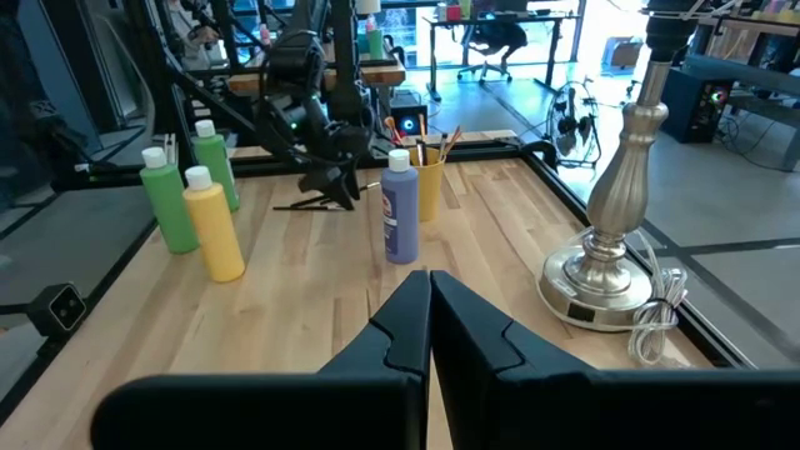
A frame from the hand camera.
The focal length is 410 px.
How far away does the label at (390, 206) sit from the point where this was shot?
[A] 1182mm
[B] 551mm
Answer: B
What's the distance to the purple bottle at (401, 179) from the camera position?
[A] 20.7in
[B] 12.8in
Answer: A
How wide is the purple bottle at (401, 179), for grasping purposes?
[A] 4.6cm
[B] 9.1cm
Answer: A
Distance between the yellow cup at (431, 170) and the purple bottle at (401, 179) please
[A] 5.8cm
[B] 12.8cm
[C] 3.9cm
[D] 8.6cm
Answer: B
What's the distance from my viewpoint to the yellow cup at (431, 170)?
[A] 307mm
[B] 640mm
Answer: B
